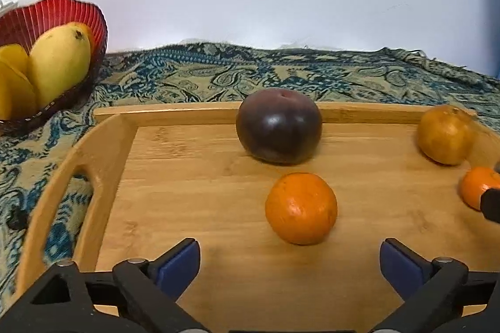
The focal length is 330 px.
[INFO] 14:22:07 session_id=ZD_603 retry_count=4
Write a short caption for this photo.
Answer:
Robot gripper facing fruit on a tray
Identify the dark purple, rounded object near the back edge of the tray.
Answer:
It looks like a round, dark purple fruit or vegetable, possibly a plum or an eggplant.
Quick one: depth of the dark purple fruit located at x=278, y=126?
Answer:
9.0 inches
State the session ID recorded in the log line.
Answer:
ZD_603
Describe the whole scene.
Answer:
A gripper with dark blue pads reaches over a light wooden tray holding several round items, including orange fruits and a dark purple one. The tray rests on a blue and beige patterned cloth, with a red bowl of yellow fruit at the upper left. A pale wall is visible behind it all.
Determine whether the dark purple fruit located at x=278, y=126 is narrower than 1 inch.
Answer:
no
